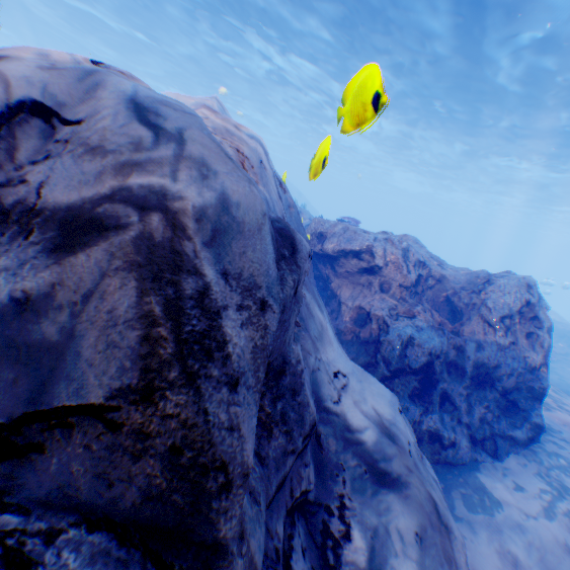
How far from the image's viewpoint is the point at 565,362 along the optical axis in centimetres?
1412

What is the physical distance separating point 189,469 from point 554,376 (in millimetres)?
16608

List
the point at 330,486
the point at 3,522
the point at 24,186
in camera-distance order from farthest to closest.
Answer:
the point at 330,486 > the point at 24,186 > the point at 3,522

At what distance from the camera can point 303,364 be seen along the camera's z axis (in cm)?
264

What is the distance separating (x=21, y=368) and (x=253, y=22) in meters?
22.9

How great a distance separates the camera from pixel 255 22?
18069 mm

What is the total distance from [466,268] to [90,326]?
8826 mm

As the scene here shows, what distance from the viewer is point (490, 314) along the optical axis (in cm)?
614

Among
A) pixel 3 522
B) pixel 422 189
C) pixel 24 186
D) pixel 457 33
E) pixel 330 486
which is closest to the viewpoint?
pixel 3 522

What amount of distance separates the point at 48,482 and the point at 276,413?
1.31m

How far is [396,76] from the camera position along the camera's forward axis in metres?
18.8

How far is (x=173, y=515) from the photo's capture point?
1305 millimetres

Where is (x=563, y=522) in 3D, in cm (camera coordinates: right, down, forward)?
(393, 334, 455)

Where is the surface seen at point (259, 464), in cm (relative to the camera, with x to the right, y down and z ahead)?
(-15, 111, 209)

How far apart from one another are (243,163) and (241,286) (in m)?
2.18

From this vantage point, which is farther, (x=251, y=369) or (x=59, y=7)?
(x=59, y=7)

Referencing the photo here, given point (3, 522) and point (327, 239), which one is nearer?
point (3, 522)

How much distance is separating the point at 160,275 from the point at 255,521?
4.18ft

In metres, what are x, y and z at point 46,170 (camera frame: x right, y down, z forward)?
(-1.18, -0.57, 1.63)

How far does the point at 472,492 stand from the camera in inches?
190

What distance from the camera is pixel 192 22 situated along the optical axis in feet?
67.9

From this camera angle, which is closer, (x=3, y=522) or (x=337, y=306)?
(x=3, y=522)

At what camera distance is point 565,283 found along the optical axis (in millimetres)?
25551
